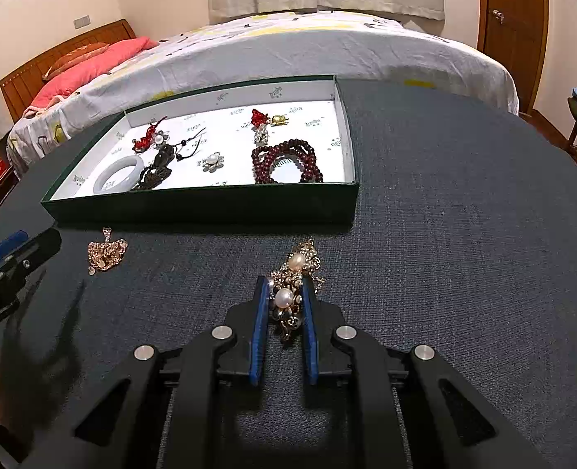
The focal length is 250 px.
Distance of the spot at <367, 192> from camera < 270 millimetres? True or false?

True.

How much farther away does the spot at <146, 94> sit than the spot at <129, 302>? No need to be exact. Write numbers in words.

Three hundred fifty-three millimetres.

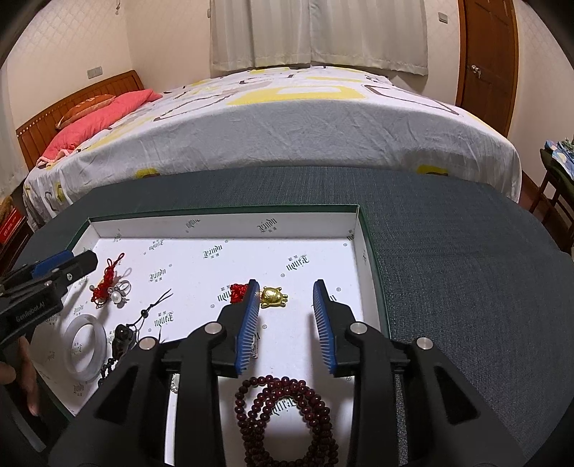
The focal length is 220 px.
Distance of the spot at <253, 370> from camera < 200 millimetres? True or false?

True.

How much farther away does the spot at <393, 216> sit than the spot at <190, 213>? No need to be exact. Write numbers in words.

Thirty-eight millimetres.

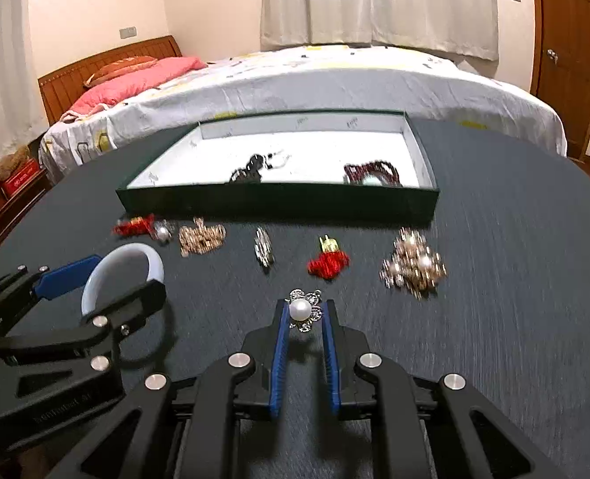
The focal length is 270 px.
Distance of the spot at <101, 209> from camera < 600 millimetres? True or false?

True.

How much farther away does the spot at <84, 175> sit than the spot at <422, 339>? No need to be exact. Write numbers in words.

Three hundred thirty-two millimetres.

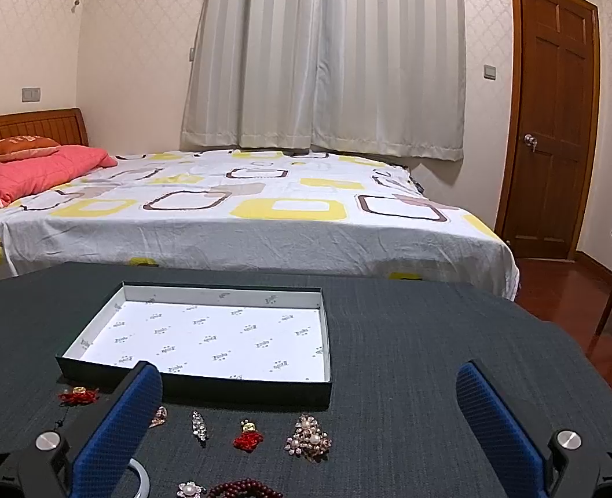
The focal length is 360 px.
Distance of the spot at <438, 274> from camera < 1000 millimetres? True or false?

True.

How much farther away does the spot at <151, 264> sit than the spot at <458, 459>? No need to be exact. Write numbers in words.

Four hundred seventy millimetres.

